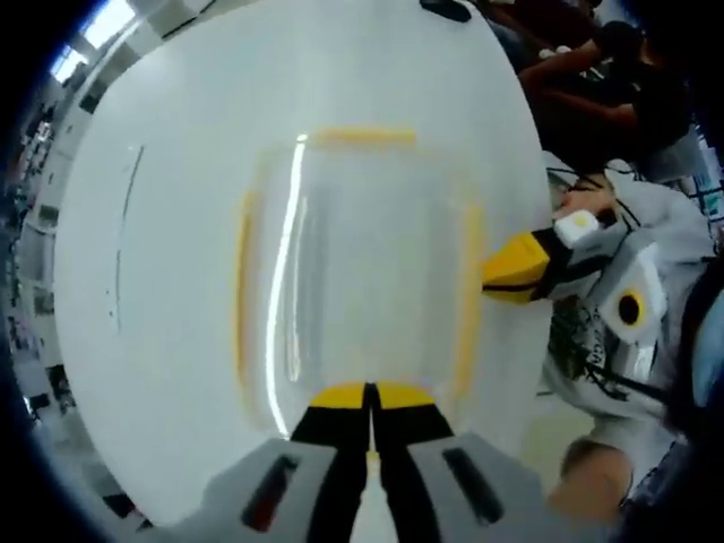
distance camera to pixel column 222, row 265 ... 20.0 cm
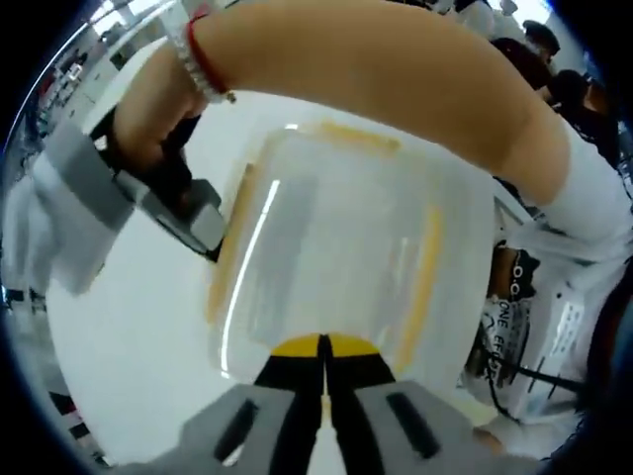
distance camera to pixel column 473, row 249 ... 21.3 cm
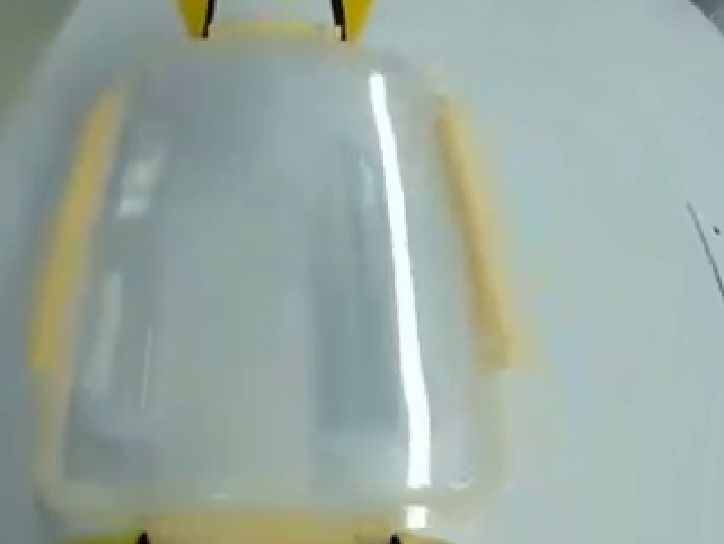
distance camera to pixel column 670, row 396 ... 25.5 cm
